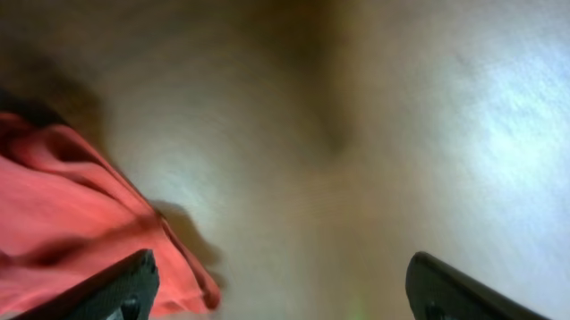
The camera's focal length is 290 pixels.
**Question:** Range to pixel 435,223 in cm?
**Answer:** 13.8 centimetres

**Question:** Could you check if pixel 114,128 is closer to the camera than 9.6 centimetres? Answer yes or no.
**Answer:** no

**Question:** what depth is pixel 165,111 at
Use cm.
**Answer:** 11.9 centimetres

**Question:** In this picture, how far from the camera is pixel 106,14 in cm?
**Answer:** 9.8 centimetres

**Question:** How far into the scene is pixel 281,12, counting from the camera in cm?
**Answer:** 9.0 centimetres

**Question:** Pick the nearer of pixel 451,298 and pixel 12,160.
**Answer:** pixel 451,298

